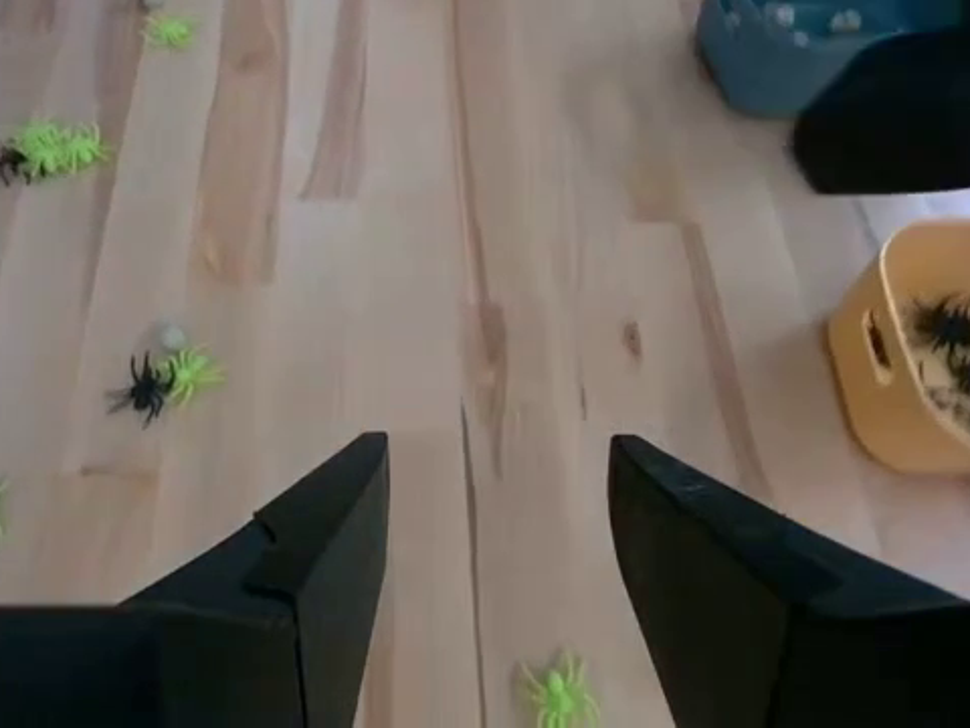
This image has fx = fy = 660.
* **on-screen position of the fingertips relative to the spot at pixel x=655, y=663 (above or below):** above
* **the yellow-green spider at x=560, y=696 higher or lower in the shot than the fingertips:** lower
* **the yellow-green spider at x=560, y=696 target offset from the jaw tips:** 3.1 cm right; 15.2 cm down; 9.2 cm forward
